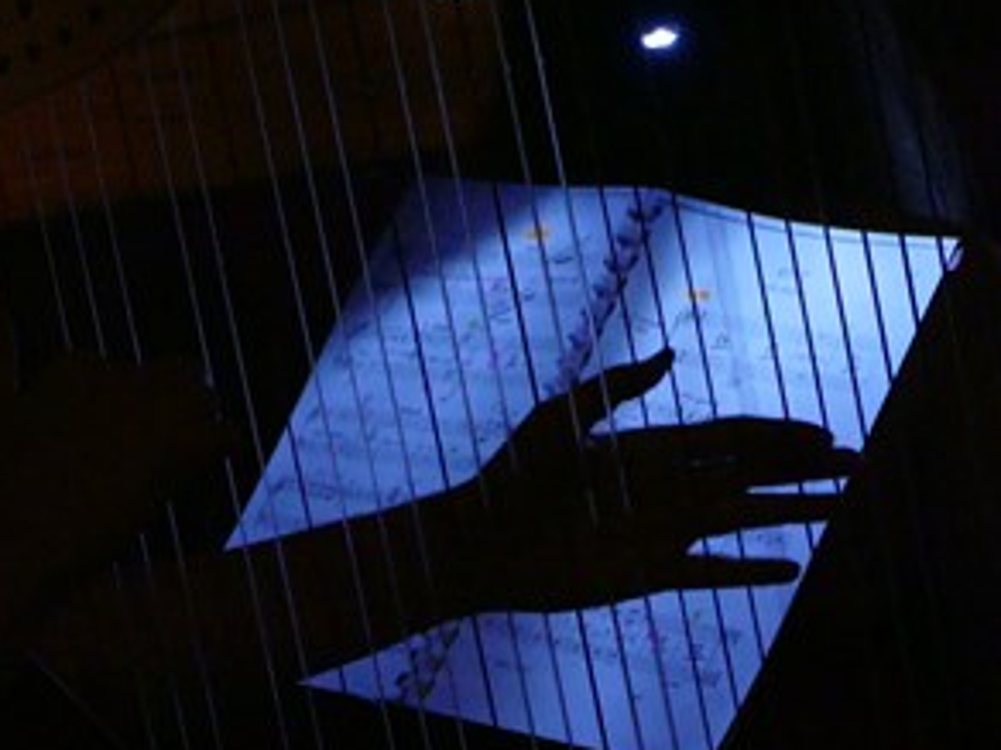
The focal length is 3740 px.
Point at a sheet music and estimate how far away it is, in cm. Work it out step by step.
Location: (526, 344)
Edge pixels: (313, 679), (821, 227)
Size in pixels = sqrt((821 - 313)^2 + (679 - 227)^2) = 680 px
Actual size ≈ 30.0 cm
Depth = focal length * actual size / size in pixels = 3740 * 30.0 / 680 = 165.0 cm
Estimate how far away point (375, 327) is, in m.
1.720
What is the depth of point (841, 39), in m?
1.722
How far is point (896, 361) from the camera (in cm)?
158.9
